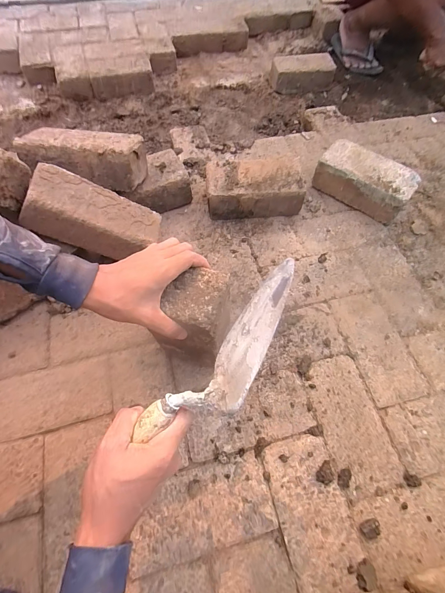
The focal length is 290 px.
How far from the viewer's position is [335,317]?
0.570 metres

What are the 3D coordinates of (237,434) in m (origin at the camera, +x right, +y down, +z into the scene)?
(0.024, 0.222, 0.472)

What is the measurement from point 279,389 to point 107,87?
1.165 metres

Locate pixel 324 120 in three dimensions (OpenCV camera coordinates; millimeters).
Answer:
(309, -537, 894)

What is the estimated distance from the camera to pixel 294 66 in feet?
3.502

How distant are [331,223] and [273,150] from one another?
0.971ft

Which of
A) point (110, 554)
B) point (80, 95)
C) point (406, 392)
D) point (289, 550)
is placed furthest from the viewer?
point (80, 95)

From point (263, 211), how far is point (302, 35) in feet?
3.951

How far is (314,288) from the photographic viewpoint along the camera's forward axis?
0.602m

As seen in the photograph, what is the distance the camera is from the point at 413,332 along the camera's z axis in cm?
55.6

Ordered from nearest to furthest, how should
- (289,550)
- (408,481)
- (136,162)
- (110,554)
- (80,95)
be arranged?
(110,554)
(289,550)
(408,481)
(136,162)
(80,95)

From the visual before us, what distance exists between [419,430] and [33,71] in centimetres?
155.0

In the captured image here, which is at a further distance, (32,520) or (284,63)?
(284,63)

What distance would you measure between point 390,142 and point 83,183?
0.834 meters

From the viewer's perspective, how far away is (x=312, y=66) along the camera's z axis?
106.5cm

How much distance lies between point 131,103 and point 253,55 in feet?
1.936

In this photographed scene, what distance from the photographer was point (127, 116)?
101.4 cm

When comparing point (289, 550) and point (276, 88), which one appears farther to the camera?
point (276, 88)

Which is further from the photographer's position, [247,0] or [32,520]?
[247,0]

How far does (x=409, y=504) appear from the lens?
43.1 cm

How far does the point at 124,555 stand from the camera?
25.4 centimetres

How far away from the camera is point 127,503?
258 millimetres

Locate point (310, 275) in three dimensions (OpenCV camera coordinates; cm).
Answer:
(18.6, -4.3, 61.8)
